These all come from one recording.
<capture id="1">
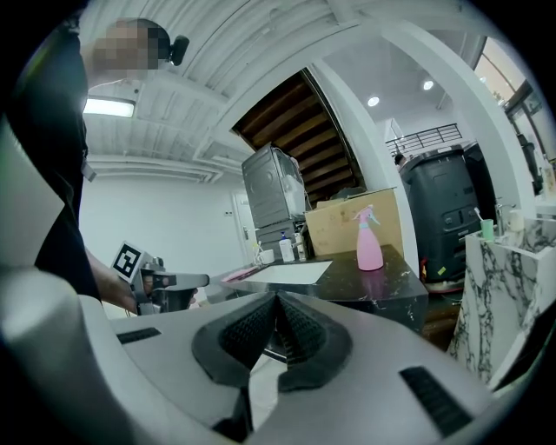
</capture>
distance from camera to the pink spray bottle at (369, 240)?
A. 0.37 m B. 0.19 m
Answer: A
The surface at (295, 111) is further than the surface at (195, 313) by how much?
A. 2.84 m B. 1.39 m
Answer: B
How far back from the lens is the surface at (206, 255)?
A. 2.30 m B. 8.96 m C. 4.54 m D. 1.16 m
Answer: A
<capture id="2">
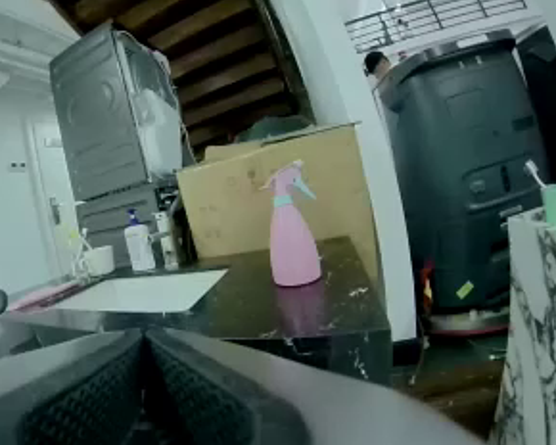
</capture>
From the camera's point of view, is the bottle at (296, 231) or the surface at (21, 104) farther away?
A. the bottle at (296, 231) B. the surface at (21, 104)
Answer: B
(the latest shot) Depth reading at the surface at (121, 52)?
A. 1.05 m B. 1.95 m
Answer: A
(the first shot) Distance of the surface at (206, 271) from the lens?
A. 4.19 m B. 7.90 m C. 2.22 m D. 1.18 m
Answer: C
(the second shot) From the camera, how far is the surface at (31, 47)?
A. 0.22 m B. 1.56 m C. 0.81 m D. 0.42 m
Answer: B
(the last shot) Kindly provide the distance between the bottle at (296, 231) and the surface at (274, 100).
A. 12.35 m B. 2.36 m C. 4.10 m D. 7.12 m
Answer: B
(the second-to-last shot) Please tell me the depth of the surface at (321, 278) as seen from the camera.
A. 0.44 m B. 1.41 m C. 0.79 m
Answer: A
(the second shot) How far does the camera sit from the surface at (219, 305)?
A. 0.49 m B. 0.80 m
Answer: A
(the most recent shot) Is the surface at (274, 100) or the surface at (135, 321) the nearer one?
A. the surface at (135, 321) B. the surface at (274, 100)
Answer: A
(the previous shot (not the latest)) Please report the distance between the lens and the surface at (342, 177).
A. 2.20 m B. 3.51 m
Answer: A
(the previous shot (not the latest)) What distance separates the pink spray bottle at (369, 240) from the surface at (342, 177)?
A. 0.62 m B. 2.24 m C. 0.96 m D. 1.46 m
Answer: B
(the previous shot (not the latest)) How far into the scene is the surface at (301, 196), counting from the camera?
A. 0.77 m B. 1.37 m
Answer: B
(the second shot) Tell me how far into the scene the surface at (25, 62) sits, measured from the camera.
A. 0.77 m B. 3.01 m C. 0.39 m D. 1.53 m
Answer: D
